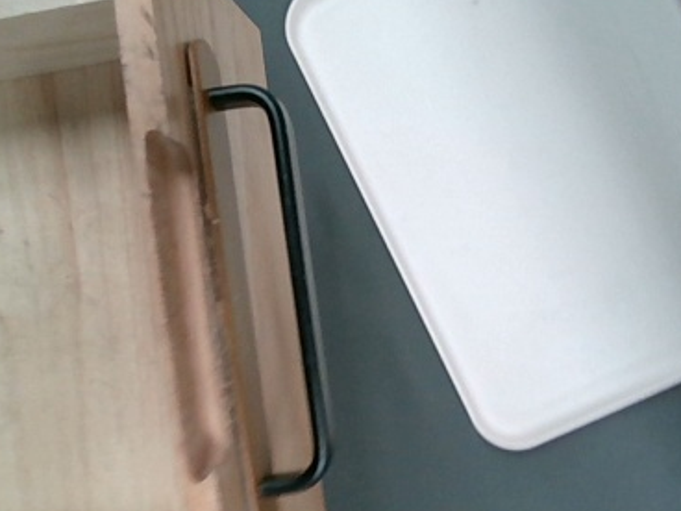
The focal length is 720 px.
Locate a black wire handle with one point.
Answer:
(302,293)

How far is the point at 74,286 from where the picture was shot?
0.392 metres

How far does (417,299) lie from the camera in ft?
1.769

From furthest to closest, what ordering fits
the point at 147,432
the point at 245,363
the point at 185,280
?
the point at 147,432 → the point at 245,363 → the point at 185,280

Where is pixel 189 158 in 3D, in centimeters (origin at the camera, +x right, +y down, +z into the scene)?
(-5.6, -3.6, 27.2)

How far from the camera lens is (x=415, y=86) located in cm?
54.5

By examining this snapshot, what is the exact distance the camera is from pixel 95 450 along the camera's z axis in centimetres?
38.3

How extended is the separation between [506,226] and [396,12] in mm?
183

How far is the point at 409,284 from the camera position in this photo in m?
0.541

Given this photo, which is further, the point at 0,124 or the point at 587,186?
the point at 587,186

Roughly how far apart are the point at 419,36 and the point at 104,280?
0.302 meters

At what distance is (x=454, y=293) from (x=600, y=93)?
0.181 meters

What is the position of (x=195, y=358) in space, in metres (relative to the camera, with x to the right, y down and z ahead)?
(-0.053, 0.038, 0.263)

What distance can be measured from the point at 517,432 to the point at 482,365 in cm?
5.7

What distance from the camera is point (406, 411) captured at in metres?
0.540

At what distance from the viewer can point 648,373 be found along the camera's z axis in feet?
1.652

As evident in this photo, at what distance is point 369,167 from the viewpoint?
1.804 ft

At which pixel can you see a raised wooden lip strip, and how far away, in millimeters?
(189, 267), 265 millimeters

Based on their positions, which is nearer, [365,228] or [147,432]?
[147,432]
